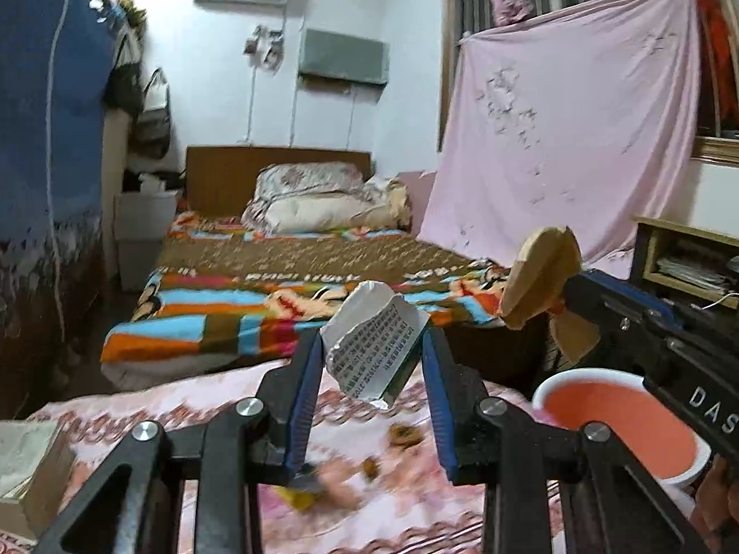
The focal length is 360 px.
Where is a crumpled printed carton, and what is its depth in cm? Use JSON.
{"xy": [372, 352], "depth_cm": 10.3}
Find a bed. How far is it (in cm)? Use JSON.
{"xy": [289, 282], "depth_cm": 109.7}
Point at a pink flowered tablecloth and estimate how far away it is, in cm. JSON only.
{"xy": [387, 546], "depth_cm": 16.4}
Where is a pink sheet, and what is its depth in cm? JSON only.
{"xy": [565, 128], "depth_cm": 123.9}
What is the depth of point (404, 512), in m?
0.195
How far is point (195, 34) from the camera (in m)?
2.050
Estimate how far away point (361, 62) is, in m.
2.555
